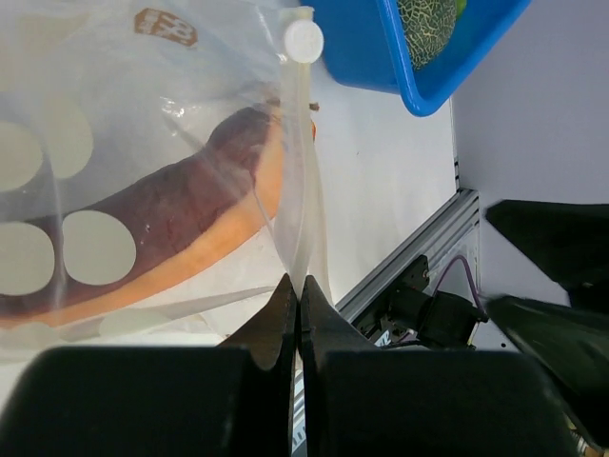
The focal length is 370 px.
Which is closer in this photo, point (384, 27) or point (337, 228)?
point (384, 27)

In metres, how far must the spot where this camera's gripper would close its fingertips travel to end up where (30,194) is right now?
0.242

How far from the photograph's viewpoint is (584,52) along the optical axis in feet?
1.695

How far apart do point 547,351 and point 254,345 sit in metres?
0.136

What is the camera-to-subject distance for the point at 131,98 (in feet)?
0.984

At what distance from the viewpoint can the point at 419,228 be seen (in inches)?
25.61

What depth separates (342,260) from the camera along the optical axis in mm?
520

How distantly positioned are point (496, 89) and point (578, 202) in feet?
0.796

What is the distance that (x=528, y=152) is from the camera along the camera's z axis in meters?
0.645

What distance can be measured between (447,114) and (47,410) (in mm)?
681

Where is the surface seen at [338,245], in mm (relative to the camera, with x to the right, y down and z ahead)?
(44, 18, 507)

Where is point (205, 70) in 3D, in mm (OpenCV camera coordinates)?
(-86, -138, 316)

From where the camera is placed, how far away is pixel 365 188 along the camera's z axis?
0.518 meters

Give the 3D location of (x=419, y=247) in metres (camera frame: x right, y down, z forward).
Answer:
(0.199, 0.026, 0.652)

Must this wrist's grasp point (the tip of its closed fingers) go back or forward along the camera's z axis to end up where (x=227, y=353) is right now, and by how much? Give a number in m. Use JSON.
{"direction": "back", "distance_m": 0.116}

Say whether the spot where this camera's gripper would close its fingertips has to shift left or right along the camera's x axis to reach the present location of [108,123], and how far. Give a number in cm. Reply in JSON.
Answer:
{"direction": "left", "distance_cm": 15.6}

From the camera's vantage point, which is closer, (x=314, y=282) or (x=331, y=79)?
(x=314, y=282)

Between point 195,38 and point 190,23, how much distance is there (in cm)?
1.1

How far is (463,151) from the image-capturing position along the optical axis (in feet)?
2.387

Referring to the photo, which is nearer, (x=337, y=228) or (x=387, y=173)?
(x=337, y=228)

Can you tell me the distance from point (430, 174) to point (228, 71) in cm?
41.6

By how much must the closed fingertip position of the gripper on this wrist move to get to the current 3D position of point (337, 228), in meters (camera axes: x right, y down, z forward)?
(0.044, -0.023, 0.349)

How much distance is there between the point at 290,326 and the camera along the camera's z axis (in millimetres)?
91

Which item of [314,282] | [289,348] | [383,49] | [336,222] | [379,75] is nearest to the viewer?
[289,348]

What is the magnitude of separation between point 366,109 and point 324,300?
419 millimetres

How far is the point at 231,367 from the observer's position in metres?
0.032

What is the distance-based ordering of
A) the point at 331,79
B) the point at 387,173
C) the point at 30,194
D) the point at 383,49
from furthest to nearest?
1. the point at 387,173
2. the point at 331,79
3. the point at 383,49
4. the point at 30,194
